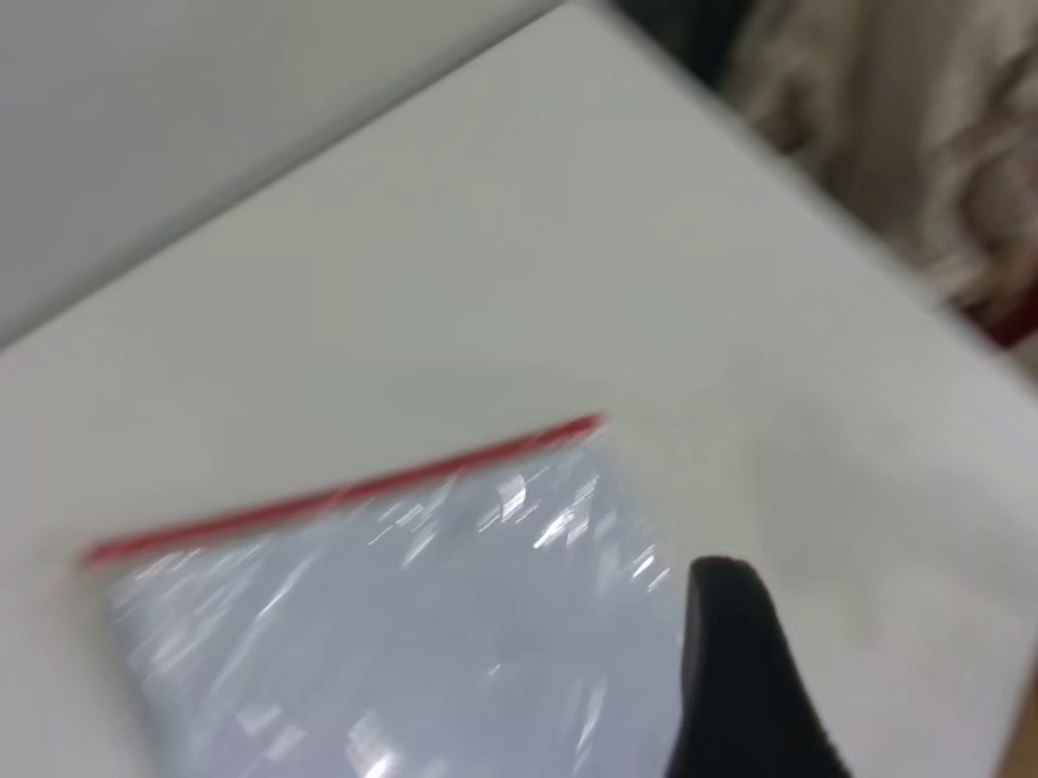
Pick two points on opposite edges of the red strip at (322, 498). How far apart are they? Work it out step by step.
Actual size: about 30.0 cm
Endpoints: (85, 561), (598, 427)
Size in the image = sqrt((598 - 85)^2 + (561 - 427)^2) = 530 px
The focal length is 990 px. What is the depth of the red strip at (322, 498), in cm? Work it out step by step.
Depth = focal length * actual size / size in the image = 990 * 30.0 / 530 = 56.0 cm
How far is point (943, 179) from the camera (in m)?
1.030
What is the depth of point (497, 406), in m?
0.623
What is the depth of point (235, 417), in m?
0.554
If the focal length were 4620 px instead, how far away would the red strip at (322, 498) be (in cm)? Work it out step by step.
Depth = focal length * actual size / size in the image = 4620 * 30.0 / 530 = 261.5 cm
